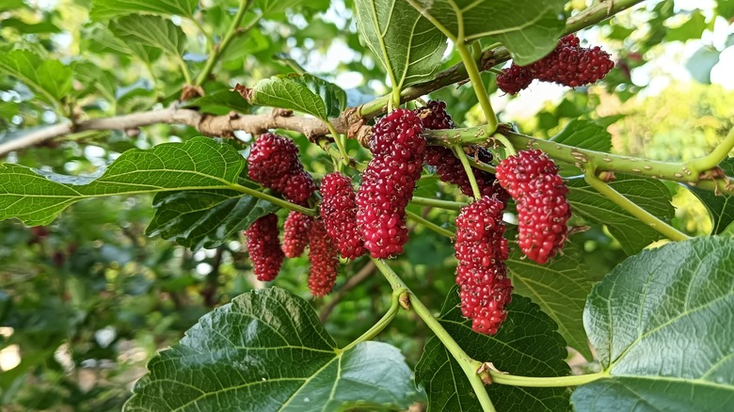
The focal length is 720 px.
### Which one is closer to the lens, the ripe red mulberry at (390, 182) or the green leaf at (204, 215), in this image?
ripe red mulberry

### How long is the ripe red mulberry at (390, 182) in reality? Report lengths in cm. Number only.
3.3

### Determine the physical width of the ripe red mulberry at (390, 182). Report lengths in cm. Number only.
1.1

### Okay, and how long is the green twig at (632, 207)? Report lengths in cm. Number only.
2.6

